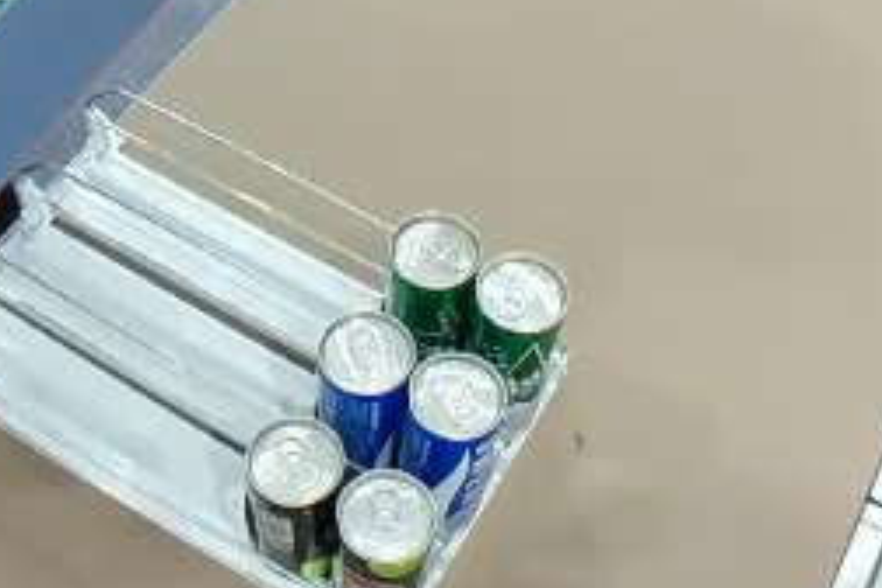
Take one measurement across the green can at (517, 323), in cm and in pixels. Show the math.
Actual size ≈ 7.6 cm
Edges: (510, 389), (525, 257)
Apparent size = √((525 - 510)² + (389 - 257)²) = 133 px
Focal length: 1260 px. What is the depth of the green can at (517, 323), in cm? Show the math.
Depth = focal length · actual size / apparent size = 1260 · 7.6 / 133 = 72.0 cm
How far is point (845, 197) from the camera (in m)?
0.917
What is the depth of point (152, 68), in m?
2.110
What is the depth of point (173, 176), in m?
0.880
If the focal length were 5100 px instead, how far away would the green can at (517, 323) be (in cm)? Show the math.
Depth = focal length · actual size / apparent size = 5100 · 7.6 / 133 = 291.4 cm
